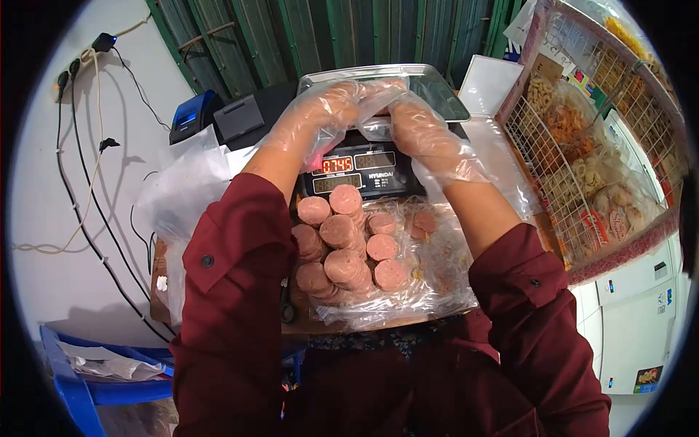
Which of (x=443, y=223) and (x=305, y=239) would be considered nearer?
(x=305, y=239)

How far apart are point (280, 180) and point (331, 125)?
10.3 cm

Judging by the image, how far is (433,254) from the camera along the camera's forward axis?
1.192ft

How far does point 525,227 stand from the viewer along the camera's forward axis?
7.53 inches

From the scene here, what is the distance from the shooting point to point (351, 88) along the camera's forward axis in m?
0.268

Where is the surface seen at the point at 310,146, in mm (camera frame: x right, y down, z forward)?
(-52, -89, 250)

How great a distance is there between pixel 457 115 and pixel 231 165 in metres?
0.401

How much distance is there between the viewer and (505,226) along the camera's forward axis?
0.647 feet

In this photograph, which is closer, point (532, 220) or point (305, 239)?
point (305, 239)

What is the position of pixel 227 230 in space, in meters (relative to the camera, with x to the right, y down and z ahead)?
(-0.107, 0.007, 0.168)

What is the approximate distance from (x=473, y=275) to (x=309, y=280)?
202mm

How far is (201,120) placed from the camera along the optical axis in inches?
14.07

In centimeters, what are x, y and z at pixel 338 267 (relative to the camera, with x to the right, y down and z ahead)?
(-1.9, 5.3, 26.2)

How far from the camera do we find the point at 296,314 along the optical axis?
0.343 m

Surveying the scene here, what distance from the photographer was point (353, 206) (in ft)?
0.987

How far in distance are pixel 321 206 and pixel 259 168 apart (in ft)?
0.371

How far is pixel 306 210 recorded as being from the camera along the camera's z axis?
29.4 cm

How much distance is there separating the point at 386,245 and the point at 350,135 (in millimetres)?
207

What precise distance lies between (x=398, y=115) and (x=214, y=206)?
0.247 metres

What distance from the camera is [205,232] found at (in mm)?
167
